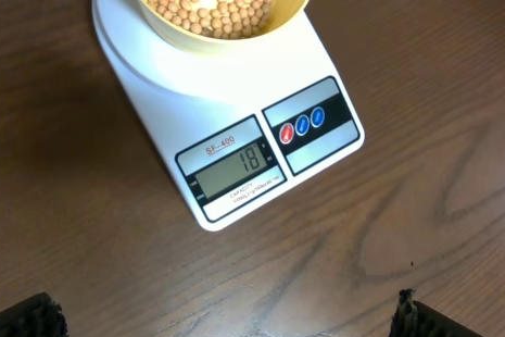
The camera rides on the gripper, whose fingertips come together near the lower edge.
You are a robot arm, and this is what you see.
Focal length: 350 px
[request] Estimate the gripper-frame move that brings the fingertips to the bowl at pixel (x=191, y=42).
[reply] 0.022 metres to the left, then 0.062 metres up, then 0.150 metres forward
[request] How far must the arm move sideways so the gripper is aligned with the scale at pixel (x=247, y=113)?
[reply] 0.012 metres to the right
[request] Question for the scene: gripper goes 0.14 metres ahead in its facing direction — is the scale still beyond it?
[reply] Yes
